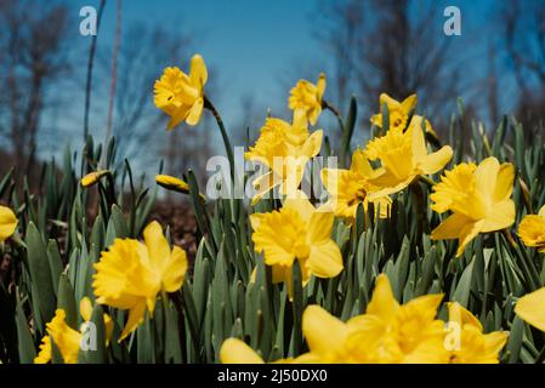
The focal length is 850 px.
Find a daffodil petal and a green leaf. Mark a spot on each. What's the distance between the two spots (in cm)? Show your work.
Daffodil petal: pixel (175, 270), depth ≈ 69.7 cm
Green leaf: pixel (40, 273), depth ≈ 83.7 cm
Difference across the image ≈ 15.0 cm
Depth difference = 83.7 - 69.7 = 14.0 cm
Total distance = √(difference across the image² + depth difference²) = √(15.0² + 14.0²) = 20.5 cm
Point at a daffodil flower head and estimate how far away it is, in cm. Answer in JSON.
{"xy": [138, 274], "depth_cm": 68.4}
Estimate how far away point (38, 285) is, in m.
0.838
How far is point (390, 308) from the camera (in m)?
0.652
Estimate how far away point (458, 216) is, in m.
0.803
